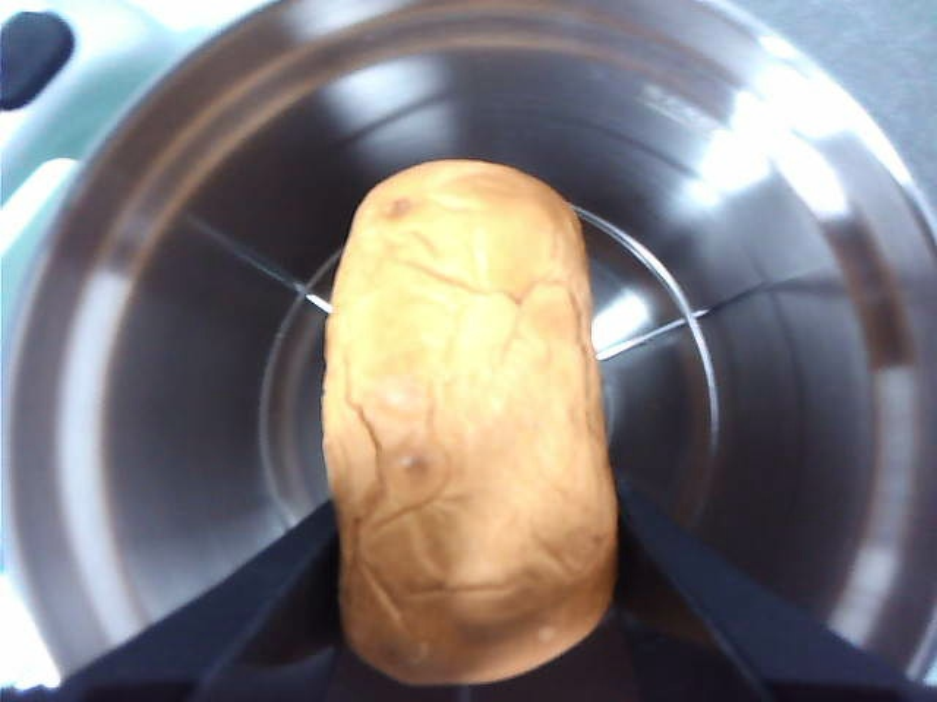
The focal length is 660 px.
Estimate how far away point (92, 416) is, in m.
0.12
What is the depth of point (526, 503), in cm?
9.1
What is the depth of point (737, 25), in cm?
11.1
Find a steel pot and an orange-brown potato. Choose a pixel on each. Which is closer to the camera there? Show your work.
Steel pot: at (148, 440), depth ≈ 13.1 cm
Orange-brown potato: at (469, 426), depth ≈ 9.1 cm
Compare the depths: 9.1 < 13.1
Answer: orange-brown potato
